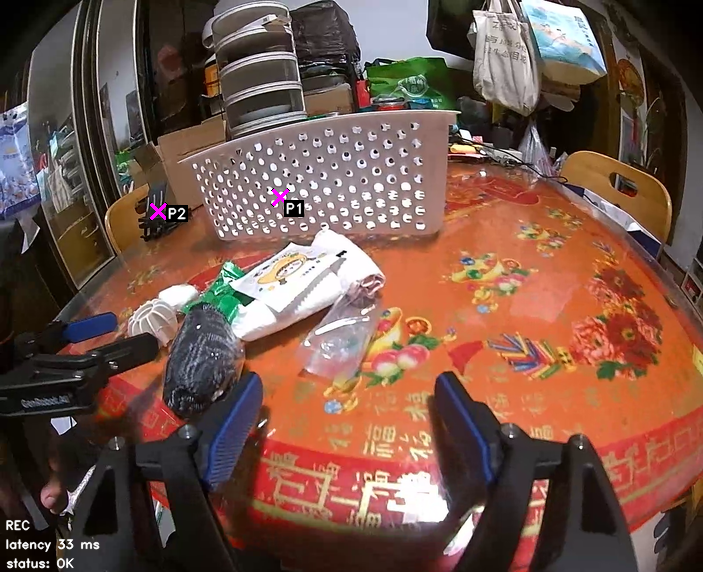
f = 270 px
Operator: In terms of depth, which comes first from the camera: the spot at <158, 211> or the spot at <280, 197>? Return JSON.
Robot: {"result": "spot at <280, 197>"}
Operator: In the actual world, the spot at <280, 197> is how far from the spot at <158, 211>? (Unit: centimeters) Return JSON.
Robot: {"result_cm": 36.4}
